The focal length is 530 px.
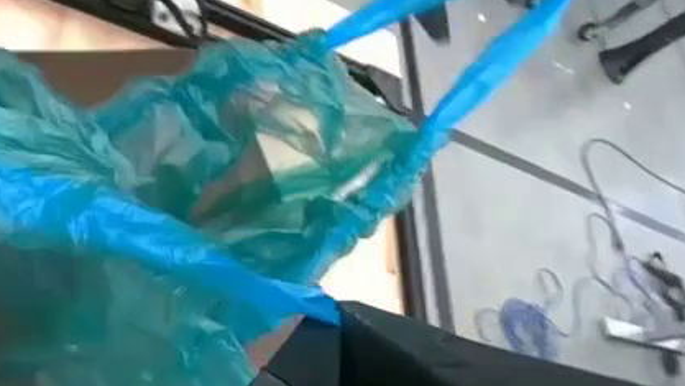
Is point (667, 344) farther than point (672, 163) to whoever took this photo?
No

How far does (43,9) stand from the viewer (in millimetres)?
488

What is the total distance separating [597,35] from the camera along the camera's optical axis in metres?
3.664

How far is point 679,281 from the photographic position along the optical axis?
3.039m

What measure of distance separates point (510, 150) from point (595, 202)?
637 mm

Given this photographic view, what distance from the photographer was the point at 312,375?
0.234 ft

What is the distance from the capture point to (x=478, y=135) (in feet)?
8.010

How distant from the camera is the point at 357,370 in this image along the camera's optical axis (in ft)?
0.246

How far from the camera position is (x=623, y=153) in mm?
3300

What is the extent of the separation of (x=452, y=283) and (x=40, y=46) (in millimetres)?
1668

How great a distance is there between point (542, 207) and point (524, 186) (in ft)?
0.427

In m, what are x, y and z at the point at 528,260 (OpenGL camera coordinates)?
(0.757, -0.282, -2.273)

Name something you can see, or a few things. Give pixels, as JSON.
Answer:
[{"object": "teal-green bag", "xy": [99, 260]}]

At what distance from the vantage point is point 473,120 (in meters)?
2.464

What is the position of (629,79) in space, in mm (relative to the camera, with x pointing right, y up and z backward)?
(1895, 745, -3810)

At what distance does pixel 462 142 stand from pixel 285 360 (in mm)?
2337

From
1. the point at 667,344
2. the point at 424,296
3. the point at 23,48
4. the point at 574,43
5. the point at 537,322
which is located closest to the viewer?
the point at 23,48

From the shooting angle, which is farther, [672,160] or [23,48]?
[672,160]
